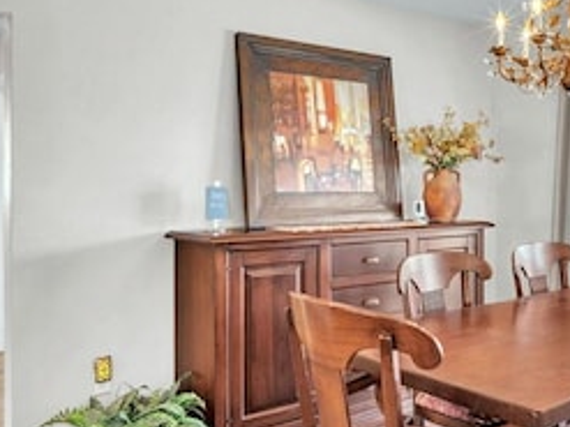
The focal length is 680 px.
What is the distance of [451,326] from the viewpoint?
7.25ft

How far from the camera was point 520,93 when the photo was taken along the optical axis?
4.28 meters

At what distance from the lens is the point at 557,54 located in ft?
7.38

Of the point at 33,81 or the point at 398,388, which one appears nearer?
the point at 398,388

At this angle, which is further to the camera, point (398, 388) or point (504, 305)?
point (504, 305)

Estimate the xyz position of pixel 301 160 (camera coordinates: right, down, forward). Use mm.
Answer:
(116, -285, 3697)

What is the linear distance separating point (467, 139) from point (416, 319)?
164 centimetres

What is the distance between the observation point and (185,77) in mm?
3447

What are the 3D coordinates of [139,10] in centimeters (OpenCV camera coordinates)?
(-63, -94, 335)

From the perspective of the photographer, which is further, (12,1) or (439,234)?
(439,234)

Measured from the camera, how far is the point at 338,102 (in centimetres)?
382

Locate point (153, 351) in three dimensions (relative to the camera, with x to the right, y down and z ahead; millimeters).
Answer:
(-572, 646, 3403)

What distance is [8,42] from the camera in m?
3.13

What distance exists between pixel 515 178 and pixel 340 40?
1505mm

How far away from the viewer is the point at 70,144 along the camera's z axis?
10.5ft

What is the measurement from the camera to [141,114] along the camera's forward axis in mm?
3353

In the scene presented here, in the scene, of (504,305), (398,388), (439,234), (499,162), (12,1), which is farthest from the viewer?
(499,162)

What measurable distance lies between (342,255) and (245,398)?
2.59 feet

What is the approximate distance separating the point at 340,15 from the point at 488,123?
1.31 metres

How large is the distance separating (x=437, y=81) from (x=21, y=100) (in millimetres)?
2343

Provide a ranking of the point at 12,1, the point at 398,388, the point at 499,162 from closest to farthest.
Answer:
1. the point at 398,388
2. the point at 12,1
3. the point at 499,162

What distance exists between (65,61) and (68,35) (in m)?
0.11

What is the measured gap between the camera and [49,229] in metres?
3.16
